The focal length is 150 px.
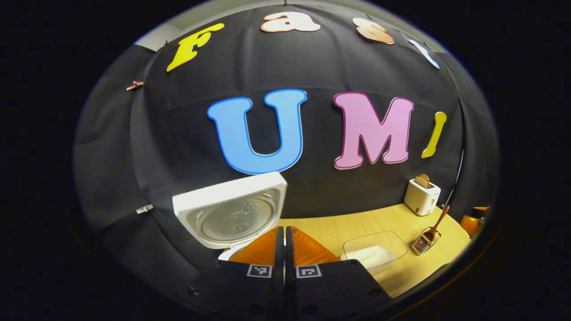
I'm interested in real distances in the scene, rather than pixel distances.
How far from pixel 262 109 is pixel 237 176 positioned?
0.295 meters

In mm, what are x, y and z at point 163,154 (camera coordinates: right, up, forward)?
(-581, 56, 494)

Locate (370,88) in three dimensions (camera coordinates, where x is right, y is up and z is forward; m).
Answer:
(0.291, 0.298, 0.366)

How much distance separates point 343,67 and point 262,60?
10.75 inches

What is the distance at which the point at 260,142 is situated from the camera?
1.557 ft

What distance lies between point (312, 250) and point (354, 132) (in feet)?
1.498

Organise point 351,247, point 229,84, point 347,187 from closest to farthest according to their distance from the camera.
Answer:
point 229,84, point 351,247, point 347,187

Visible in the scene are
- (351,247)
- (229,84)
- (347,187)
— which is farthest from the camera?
(347,187)

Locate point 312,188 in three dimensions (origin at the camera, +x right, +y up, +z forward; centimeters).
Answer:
(10.7, -10.8, 56.1)

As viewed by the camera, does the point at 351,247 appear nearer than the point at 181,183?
Yes

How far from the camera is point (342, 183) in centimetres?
54.5

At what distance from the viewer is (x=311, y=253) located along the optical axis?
3.59 inches

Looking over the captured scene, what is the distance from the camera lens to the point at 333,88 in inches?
15.06

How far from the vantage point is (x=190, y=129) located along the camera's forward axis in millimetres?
454

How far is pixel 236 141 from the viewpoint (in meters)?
0.471

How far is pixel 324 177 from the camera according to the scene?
533 mm

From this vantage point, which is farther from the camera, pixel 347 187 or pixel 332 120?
pixel 347 187

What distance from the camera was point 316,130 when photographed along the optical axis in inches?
17.73

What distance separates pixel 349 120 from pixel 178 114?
655mm

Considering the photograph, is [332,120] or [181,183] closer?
[332,120]

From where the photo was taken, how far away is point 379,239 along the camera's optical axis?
427 mm

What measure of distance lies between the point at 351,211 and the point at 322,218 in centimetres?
15.8

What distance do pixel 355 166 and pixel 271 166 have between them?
12.49 inches
